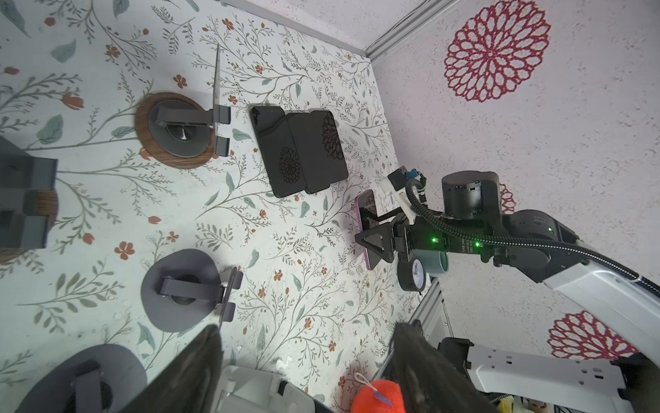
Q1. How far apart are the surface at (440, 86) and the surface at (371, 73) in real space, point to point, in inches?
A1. 8.1

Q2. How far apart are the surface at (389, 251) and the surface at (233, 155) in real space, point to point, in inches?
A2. 11.9

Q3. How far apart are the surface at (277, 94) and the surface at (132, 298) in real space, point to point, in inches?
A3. 14.3

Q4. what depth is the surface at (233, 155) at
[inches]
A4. 13.7

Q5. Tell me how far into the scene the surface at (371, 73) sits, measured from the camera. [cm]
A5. 71.6

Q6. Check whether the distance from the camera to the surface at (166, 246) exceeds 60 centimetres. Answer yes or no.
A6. no

